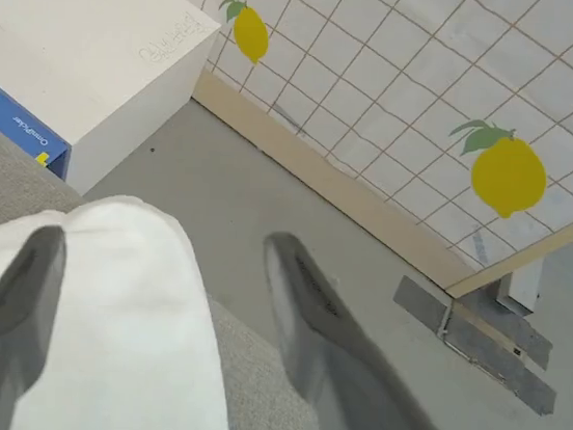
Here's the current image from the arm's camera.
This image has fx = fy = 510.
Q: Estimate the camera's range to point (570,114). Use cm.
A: 56.8 cm
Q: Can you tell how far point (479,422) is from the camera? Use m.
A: 0.735 m
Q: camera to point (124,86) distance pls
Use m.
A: 0.542 m
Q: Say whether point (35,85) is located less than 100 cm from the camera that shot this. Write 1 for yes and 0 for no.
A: 1
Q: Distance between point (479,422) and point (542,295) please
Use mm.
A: 255 mm
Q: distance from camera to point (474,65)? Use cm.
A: 57.1 cm
